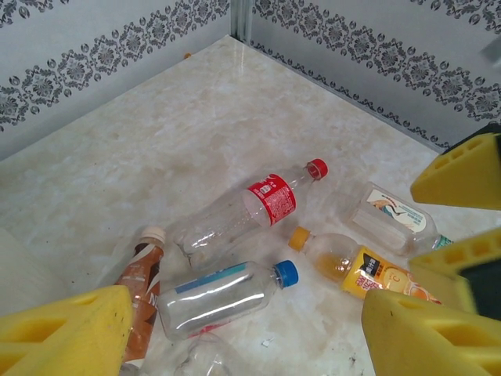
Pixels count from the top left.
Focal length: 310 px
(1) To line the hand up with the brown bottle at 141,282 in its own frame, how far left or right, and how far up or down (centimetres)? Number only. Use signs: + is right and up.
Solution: (-11.9, -17.1)
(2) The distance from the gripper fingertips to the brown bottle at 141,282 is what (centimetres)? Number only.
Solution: 28.5
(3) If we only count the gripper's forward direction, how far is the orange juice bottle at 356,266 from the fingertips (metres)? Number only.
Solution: 0.212
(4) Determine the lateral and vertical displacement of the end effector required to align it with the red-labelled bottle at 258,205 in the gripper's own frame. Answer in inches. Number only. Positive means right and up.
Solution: (+0.6, -4.7)
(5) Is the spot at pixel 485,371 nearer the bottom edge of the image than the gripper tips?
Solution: yes
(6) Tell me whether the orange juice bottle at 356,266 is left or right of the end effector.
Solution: right
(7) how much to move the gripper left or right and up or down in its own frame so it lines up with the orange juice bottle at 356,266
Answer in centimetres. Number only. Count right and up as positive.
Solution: (+12.6, -16.3)
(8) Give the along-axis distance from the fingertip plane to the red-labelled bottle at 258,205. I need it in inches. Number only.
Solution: 11.0
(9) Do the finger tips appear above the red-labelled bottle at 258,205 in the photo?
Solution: no
